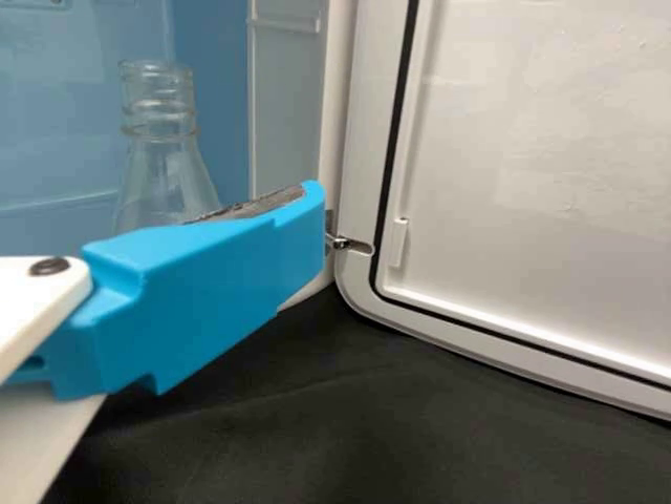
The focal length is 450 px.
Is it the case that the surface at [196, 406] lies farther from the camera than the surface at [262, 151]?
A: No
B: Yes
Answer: A
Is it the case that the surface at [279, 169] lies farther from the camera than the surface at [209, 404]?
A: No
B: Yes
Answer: B
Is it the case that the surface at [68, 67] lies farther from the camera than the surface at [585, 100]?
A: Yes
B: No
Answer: A
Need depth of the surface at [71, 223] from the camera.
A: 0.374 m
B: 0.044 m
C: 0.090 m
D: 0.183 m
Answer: A
